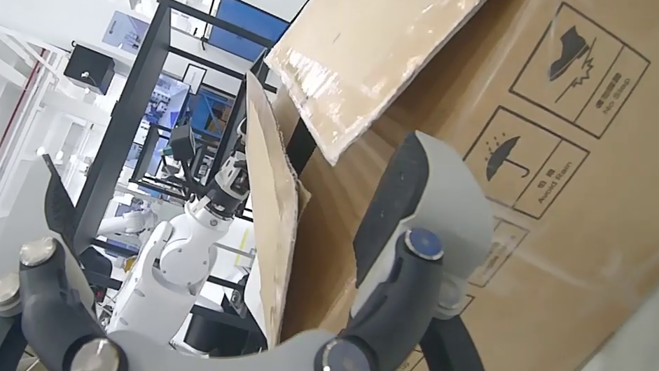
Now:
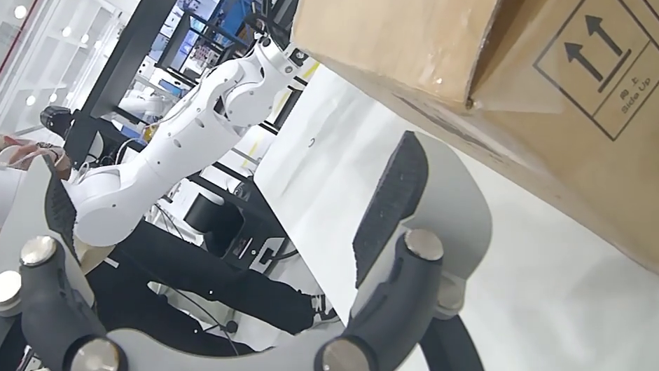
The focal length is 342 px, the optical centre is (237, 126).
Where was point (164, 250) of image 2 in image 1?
out of view
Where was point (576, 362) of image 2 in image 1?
out of view
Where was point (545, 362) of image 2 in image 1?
out of view
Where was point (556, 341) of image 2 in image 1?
out of view
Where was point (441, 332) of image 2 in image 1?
on the gripper
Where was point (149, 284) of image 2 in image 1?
out of view
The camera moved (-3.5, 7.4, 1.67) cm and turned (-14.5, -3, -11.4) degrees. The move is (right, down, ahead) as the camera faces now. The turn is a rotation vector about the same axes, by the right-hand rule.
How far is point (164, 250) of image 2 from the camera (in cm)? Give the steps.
In image 1: out of view, so can't triangulate
Estimated depth ≈ 81.2 cm
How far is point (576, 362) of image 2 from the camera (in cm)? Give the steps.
In image 1: out of view, so can't triangulate
Estimated depth ≈ 16.4 cm
